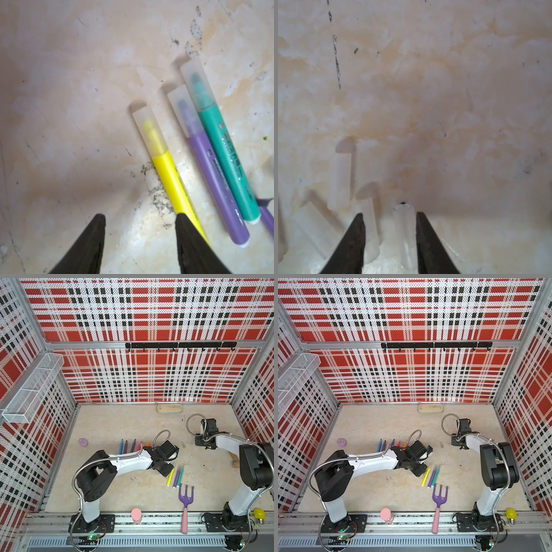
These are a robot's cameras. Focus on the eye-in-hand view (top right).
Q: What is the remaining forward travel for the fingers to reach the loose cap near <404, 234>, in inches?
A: The loose cap near <404, 234>: 0.6 in.
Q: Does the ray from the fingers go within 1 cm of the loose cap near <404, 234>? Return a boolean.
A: false
